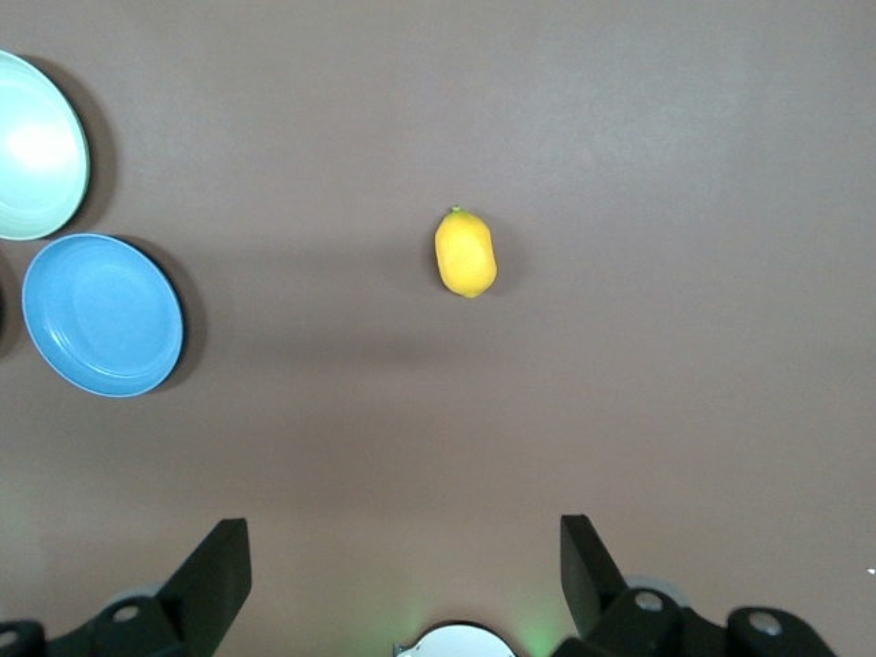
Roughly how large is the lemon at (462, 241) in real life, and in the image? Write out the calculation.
True span ≈ 9.1 cm
Edge pixels: (456, 206), (473, 296)
Apparent span = √((473 − 456)² + (296 − 206)²) = 92 px
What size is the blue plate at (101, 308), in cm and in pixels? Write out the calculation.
True span ≈ 19.4 cm
Edge pixels: (43, 249), (162, 379)
Apparent span = √((162 − 43)² + (379 − 249)²) = 176 px
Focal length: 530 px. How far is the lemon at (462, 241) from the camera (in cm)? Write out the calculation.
Depth = focal length × true span / apparent span = 530 × 9.1 / 92 = 52.4 cm
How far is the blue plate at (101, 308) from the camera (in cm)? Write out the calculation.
Depth = focal length × true span / apparent span = 530 × 19.4 / 176 = 58.4 cm
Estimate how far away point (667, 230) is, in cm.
54.3
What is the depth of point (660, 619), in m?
0.099
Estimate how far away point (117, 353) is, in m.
0.635
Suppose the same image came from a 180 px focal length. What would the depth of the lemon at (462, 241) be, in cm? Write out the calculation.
Depth = focal length × true span / apparent span = 180 × 9.1 / 92 = 17.8 cm
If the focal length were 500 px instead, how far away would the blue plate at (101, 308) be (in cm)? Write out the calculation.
Depth = focal length × true span / apparent span = 500 × 19.4 / 176 = 55.1 cm
